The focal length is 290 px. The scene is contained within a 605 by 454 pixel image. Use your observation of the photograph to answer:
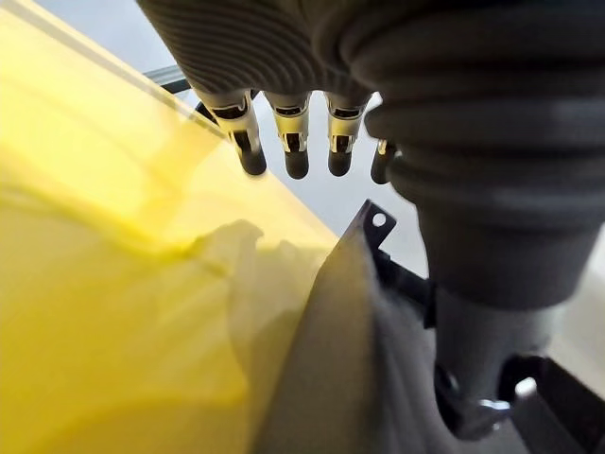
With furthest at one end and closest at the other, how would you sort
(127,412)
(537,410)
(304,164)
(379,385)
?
1. (304,164)
2. (127,412)
3. (379,385)
4. (537,410)

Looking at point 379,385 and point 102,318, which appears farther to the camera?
point 102,318

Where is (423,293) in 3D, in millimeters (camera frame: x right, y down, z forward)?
(53, 23, 136)

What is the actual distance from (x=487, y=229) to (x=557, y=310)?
2.5 centimetres

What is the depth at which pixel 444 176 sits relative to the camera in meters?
0.06

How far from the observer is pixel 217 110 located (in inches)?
4.42

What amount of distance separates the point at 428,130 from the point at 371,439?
0.239 feet

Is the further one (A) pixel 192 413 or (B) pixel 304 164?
(B) pixel 304 164

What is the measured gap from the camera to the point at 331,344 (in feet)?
0.36

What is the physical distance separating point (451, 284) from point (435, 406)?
0.04 meters

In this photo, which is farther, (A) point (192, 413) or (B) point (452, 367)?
(A) point (192, 413)

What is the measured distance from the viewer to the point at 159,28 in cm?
7.2

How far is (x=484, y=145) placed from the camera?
0.05 metres

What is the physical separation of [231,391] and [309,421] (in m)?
0.07

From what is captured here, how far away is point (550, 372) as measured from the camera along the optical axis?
0.209 ft

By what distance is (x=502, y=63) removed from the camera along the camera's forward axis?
0.141 feet

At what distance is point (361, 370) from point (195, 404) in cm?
8.9

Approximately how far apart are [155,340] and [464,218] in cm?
15.3

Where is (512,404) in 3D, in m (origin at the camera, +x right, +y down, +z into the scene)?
(0.046, 0.037, 0.067)

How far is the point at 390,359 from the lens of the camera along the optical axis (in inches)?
3.54

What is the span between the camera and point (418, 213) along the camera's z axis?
0.214 ft

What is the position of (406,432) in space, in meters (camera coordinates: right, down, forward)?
(0.024, 0.046, 0.073)

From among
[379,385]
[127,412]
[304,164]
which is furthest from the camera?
[304,164]
